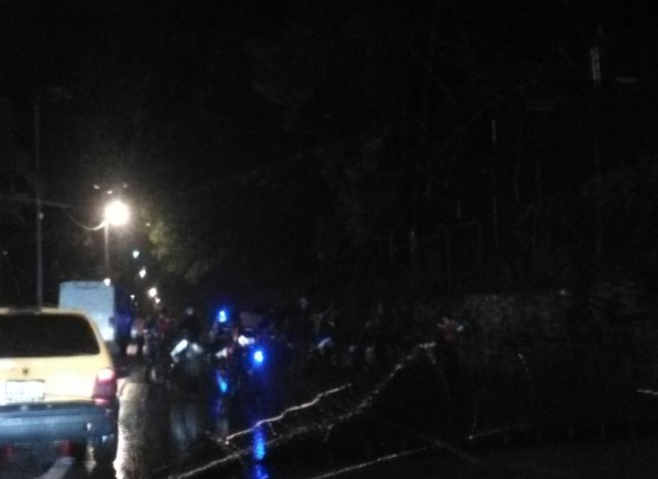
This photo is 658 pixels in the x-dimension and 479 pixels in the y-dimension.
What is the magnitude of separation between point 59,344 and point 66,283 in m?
21.8

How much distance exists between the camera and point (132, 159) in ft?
127

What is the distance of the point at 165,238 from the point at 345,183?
46.8 ft

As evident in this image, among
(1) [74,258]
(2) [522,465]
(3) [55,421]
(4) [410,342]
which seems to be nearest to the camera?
(2) [522,465]

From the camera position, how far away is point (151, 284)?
60.4m

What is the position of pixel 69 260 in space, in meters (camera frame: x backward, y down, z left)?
(-41.19, 0.80, 9.69)

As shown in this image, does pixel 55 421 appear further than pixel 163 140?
No

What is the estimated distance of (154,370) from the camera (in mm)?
21640

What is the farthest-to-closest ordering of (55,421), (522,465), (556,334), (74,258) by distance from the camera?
(74,258) → (556,334) → (55,421) → (522,465)

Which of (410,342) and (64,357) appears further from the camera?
(410,342)

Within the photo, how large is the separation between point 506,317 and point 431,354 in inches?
69.7

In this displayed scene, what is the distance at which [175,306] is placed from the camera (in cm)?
4270

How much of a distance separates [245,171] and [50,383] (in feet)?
67.8

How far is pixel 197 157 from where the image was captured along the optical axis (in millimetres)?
33060

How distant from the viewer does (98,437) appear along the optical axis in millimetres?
10507

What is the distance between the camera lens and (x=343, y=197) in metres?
24.2

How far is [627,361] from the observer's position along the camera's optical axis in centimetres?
1267

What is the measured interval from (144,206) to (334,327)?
17761 mm

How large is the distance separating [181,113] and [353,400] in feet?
64.5

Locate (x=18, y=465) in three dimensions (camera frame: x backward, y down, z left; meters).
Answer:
(-10.35, 2.13, 2.92)

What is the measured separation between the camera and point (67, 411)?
10156 mm

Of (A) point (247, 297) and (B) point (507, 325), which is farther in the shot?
(A) point (247, 297)

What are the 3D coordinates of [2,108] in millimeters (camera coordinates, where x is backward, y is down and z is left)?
(-33010, -3890, 9713)
